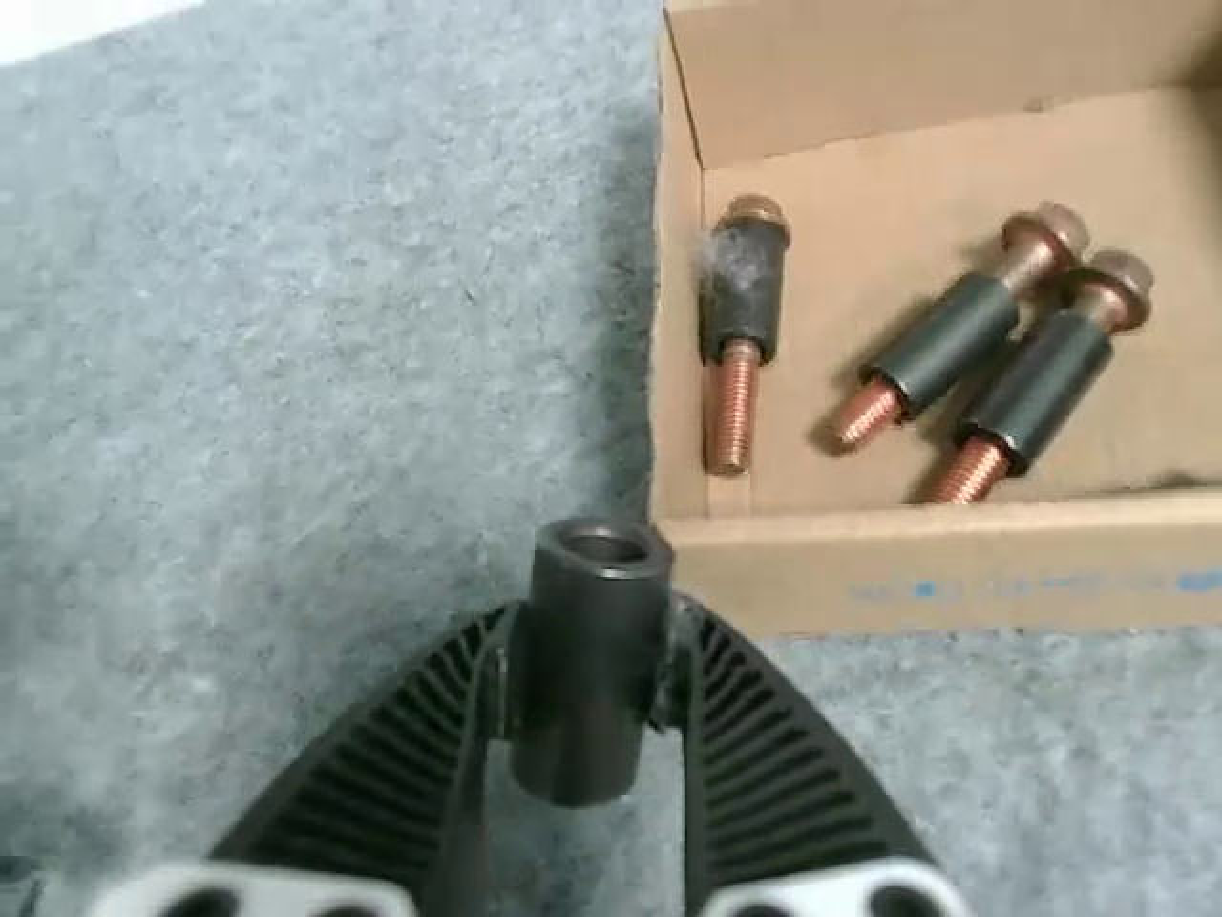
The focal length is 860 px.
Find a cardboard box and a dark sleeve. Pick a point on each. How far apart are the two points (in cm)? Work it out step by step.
Cardboard box: pixel (917, 574), depth ≈ 14.5 cm
Dark sleeve: pixel (583, 669), depth ≈ 11.5 cm
Offset in the image plane ≈ 5.5 cm
Depth offset = 14.5 - 11.5 = 3.0 cm
Distance = sqrt(offset in the image plane^2 + depth offset^2) = sqrt(5.5^2 + 3.0^2) = 6.3 cm
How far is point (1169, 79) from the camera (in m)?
0.221
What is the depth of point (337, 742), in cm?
9.2
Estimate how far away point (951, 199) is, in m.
0.222
